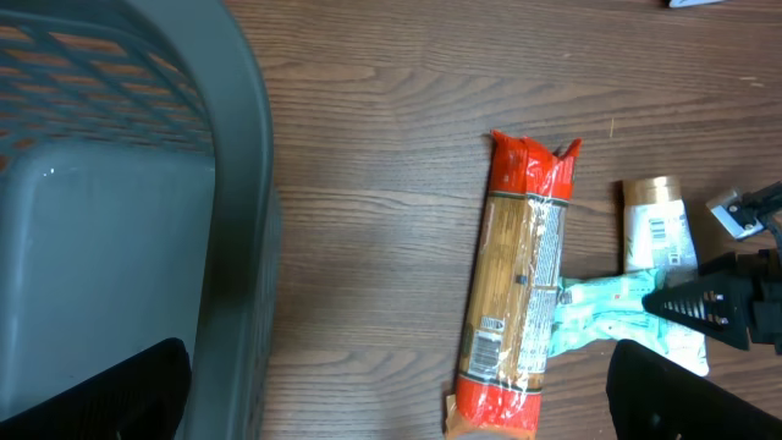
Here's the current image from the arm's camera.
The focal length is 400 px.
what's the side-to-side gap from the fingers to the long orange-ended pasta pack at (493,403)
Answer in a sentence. It's 97 mm right.
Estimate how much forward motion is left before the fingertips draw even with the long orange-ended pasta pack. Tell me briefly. Close to 192 mm.
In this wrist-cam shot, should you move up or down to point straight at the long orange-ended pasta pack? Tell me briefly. Down, toward the long orange-ended pasta pack.
